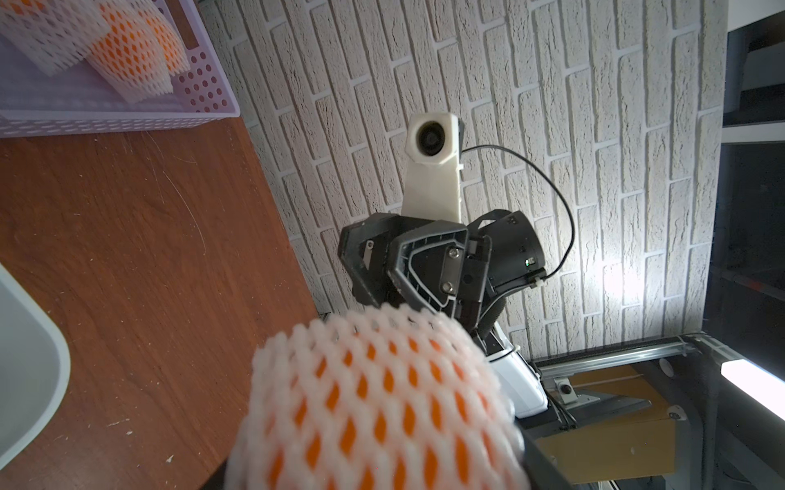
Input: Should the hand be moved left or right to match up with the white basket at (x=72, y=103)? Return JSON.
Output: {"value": "left"}
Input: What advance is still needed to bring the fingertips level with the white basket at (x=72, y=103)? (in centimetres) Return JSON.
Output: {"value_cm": 24.6}
